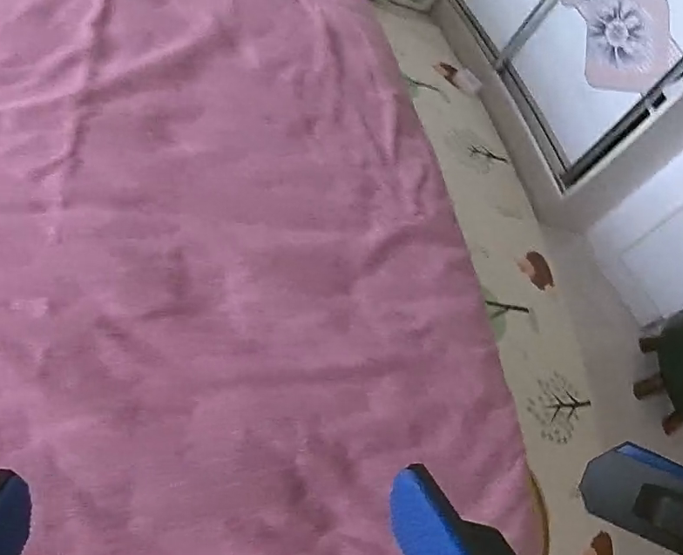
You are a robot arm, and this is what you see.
1. If I'm looking through this camera, how far away is the wrinkled pink bed located at (33, 145)? Roughly is fine. Tell me briefly.
Approximately 36cm.
2. Of pixel (35, 303) and pixel (279, 367), which one is farther from the camera? Tell me briefly.
Pixel (279, 367) is the farther one.
3. What's the distance from my viewpoint to pixel (46, 258)? Roughly is fine. Tell me briefly.
Approximately 32cm.
